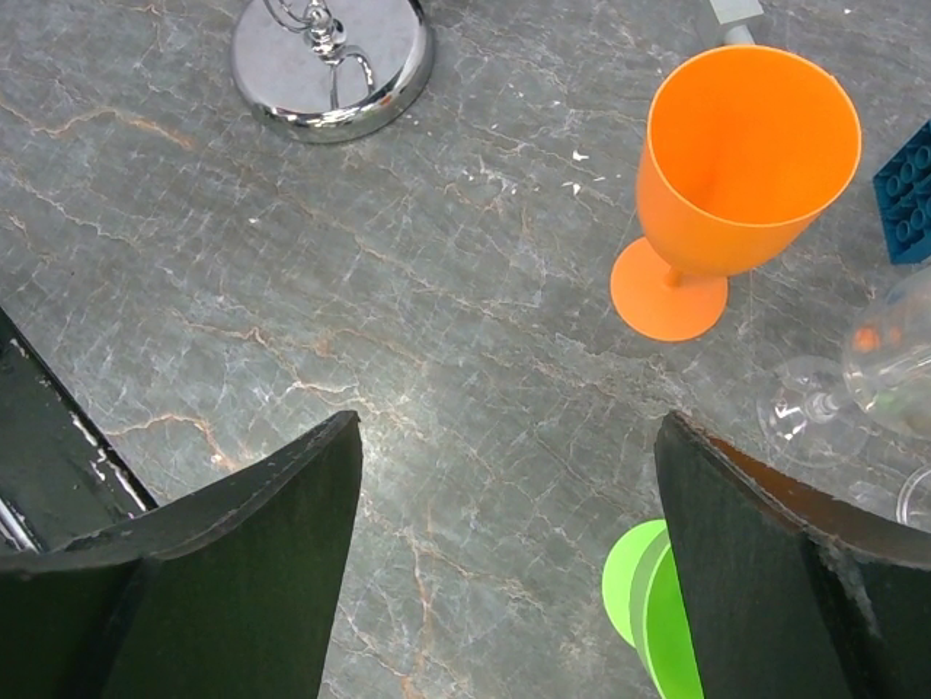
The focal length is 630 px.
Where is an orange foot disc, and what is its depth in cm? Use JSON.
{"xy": [665, 312], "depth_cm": 39.7}
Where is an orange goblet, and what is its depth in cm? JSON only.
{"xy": [751, 152], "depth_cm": 30.0}
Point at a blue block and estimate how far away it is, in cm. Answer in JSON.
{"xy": [927, 185], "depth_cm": 36.5}
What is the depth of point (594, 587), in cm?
35.6
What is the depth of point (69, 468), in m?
0.384
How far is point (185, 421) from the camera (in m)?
0.391
